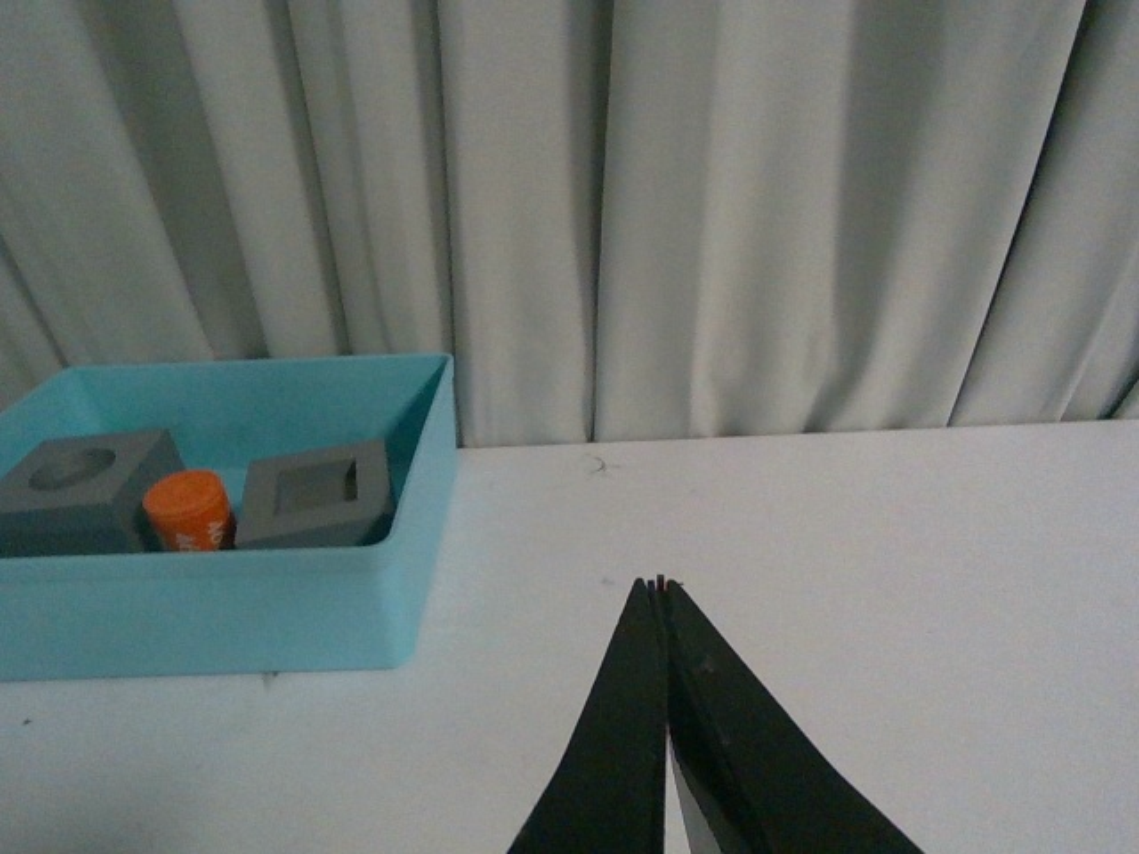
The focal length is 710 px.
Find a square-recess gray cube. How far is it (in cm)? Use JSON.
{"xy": [326, 497], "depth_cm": 45.0}
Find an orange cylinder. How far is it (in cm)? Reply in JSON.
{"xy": [187, 506], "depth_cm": 44.2}
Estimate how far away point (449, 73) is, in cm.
44.6
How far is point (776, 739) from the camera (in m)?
0.068
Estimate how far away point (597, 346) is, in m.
0.582
